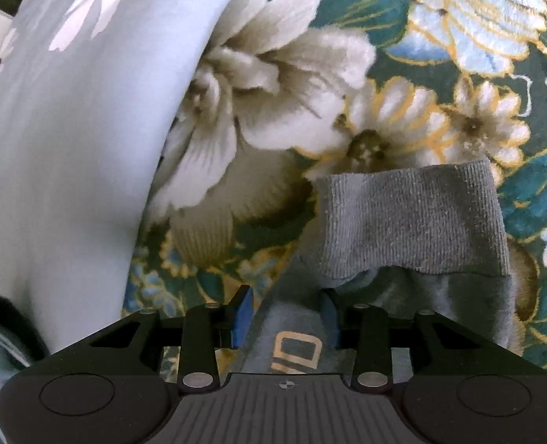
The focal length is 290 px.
**What's the camera's distance to the ribbed cuff located at column 412, row 220? Round it. Say it as you would aloud.**
twelve centimetres

**Let me know the depth of the pale blue quilt located at column 54, row 153. Round it. Say it as you would aloud.**
nineteen centimetres

**From where this photo was taken, how far away is the spot at pixel column 70, row 40? Round it. Say it as you would aloud.**
twenty-one centimetres

**I'd like the distance from the camera to the spot at pixel column 399, row 256. Round it. Say it as you would aloud.**
thirteen centimetres

**What distance is the spot at pixel column 136, row 102 from the camera at? Round it. Say it as you would aloud.**
eighteen centimetres

**Of the spot at pixel column 433, row 237 and the spot at pixel column 101, row 288, which sits deeper in the scene?**
the spot at pixel column 101, row 288

**How far off is the spot at pixel column 339, row 25 from whoever took this picture? Round it. Say it as you would aloud.**
seventeen centimetres

**Please give distance of the pale blue quilt located at column 54, row 153 from the spot at pixel column 339, row 25. Round it. Say it as you would aloud.**
twenty-four centimetres

